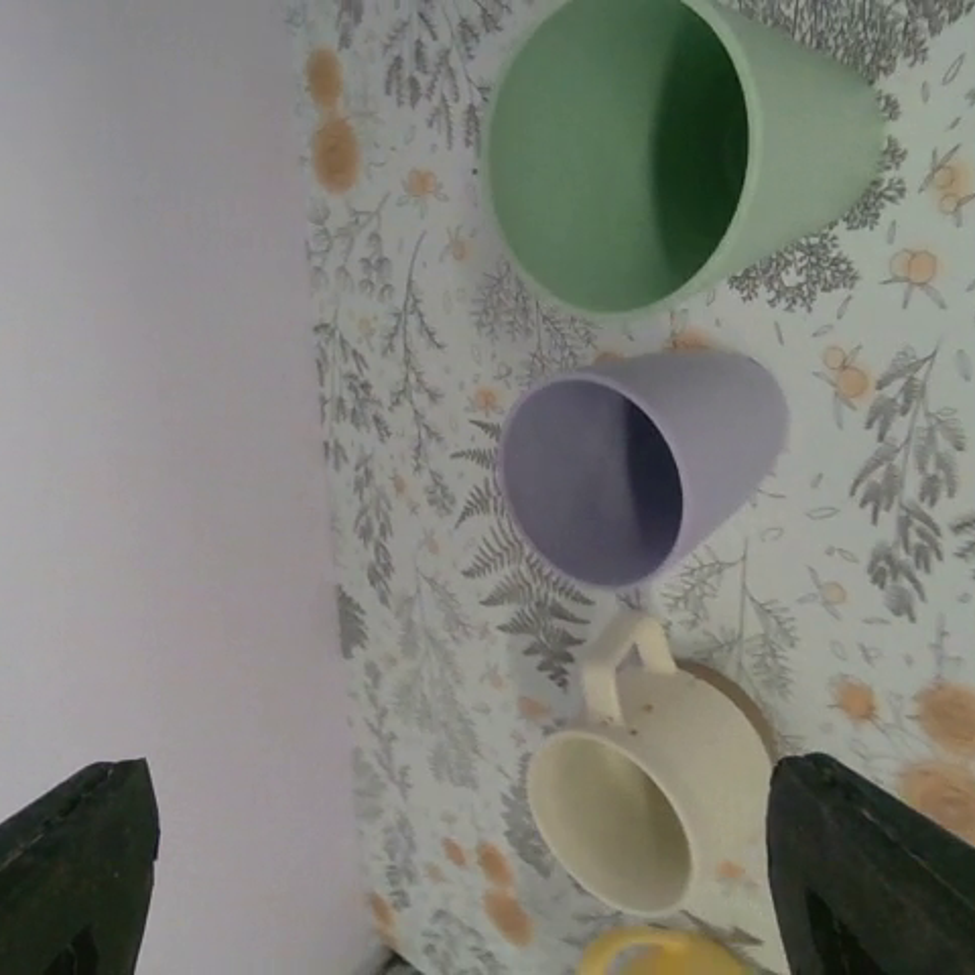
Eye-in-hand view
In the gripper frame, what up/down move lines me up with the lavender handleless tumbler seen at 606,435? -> Go 6.2 cm down.
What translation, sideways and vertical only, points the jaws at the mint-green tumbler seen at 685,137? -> You'd go 8.2 cm right and 5.2 cm up.
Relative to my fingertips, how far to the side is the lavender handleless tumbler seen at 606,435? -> Roughly 6.2 cm right.
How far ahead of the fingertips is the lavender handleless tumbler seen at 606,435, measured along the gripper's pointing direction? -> 26.3 cm or so.
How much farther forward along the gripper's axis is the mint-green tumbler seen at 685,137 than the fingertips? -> 26.6 cm.
